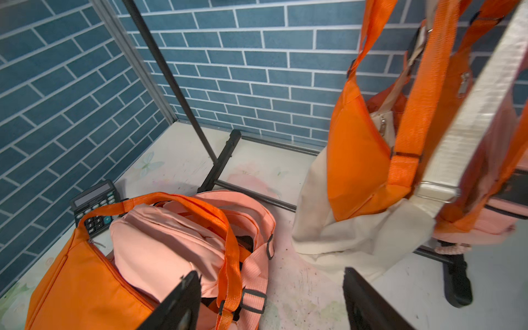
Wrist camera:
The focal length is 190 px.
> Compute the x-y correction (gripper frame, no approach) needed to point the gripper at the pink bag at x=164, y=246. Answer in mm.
left: 171 millimetres / down: 153 millimetres
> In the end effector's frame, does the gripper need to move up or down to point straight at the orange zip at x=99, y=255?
down
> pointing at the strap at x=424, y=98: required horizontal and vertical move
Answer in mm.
right: 152 millimetres / up: 67 millimetres
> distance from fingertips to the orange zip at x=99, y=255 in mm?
383 millimetres
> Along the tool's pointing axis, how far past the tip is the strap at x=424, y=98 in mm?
130 millimetres
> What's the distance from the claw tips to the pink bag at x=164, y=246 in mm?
278 millimetres
